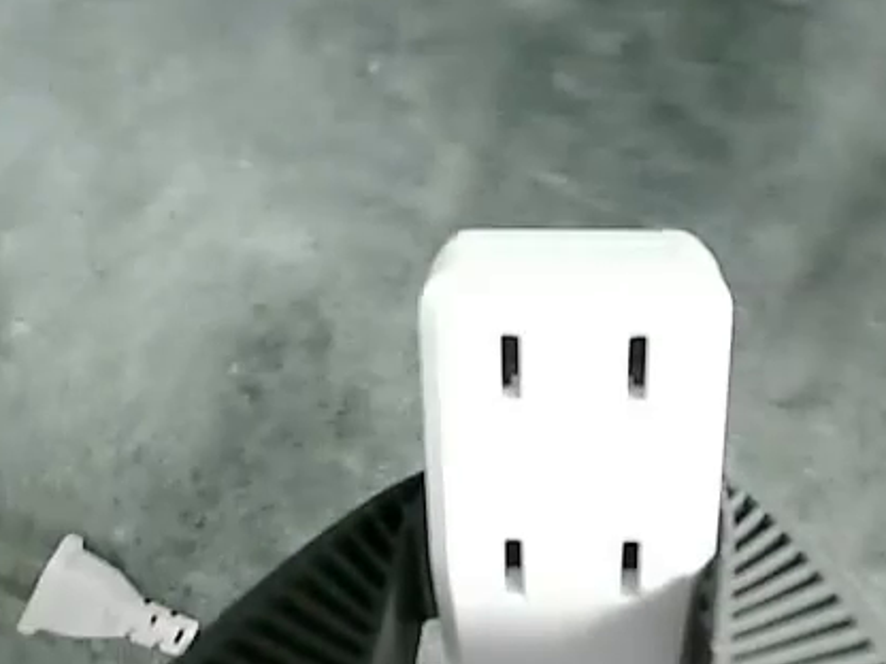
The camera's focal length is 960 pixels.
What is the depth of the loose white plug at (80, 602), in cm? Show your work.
Real size ≈ 3.4 cm
Edges: (38, 576), (156, 650)
Apparent size = √((156 - 38)² + (650 - 576)²) = 139 px
Depth = focal length × real size / apparent size = 960 × 3.4 / 139 = 23.5 cm
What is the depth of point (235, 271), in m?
0.20
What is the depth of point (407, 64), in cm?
18.4
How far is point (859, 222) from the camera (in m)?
0.19
